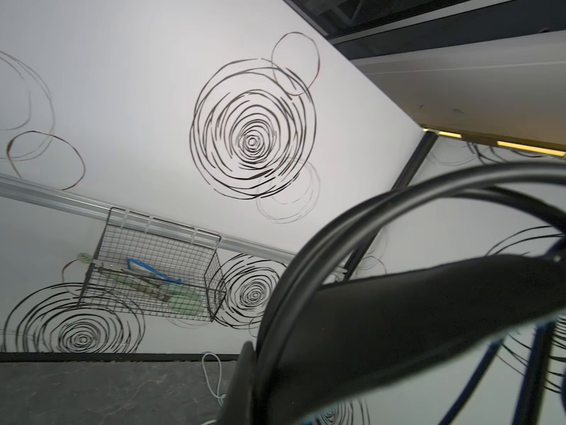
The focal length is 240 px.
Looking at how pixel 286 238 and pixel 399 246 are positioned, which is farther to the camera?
pixel 399 246

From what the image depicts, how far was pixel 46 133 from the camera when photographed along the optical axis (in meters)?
0.421

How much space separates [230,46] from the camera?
48.6 cm

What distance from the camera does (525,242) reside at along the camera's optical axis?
58.3 cm

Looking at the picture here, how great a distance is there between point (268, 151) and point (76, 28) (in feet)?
1.368

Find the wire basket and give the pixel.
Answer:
[161, 250]

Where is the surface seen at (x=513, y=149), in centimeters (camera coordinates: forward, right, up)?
(65.3, 57.8, 14.7)

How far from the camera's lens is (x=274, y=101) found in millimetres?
568

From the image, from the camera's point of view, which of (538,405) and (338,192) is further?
(338,192)

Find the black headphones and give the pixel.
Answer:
(404,312)

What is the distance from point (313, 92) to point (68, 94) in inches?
20.24

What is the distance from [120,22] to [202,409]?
0.870 m

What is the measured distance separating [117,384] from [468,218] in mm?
1026

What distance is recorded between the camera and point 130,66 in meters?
0.432

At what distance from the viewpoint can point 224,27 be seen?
46.9 cm

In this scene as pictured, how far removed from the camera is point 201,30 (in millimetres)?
456

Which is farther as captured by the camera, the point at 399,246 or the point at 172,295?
the point at 399,246

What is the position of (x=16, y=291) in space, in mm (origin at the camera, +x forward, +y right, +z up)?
(507, -634, -176)

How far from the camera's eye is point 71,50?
0.391 m

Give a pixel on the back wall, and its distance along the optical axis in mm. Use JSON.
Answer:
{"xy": [148, 91], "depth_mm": 459}
